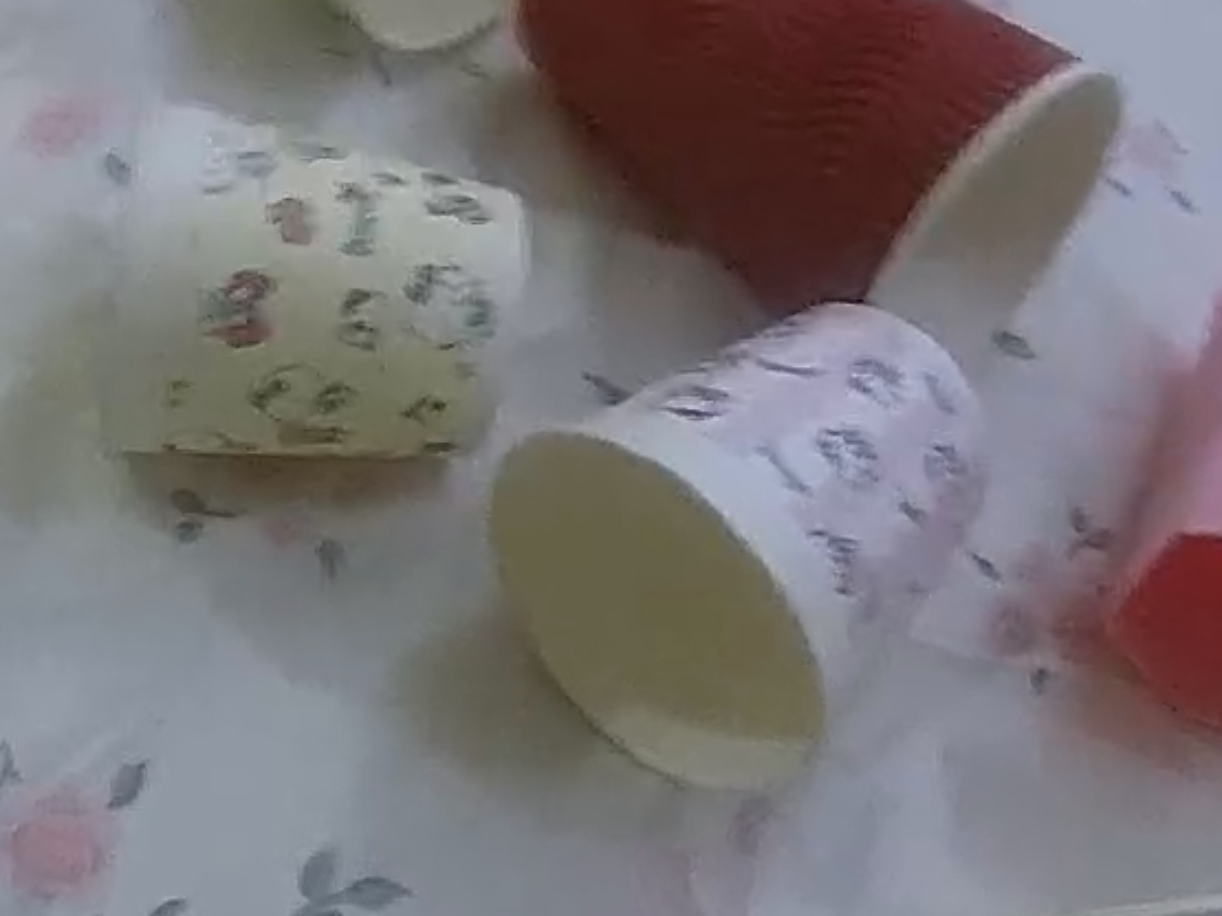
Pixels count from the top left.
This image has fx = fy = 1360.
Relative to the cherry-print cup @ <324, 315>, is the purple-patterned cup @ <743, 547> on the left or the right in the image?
Right
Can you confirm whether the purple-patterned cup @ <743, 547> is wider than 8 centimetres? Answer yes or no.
No
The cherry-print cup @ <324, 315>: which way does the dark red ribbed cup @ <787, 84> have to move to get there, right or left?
Left
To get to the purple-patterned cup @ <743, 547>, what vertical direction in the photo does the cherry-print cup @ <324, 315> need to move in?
Down
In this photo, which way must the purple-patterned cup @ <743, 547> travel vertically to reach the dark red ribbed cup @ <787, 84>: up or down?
Up
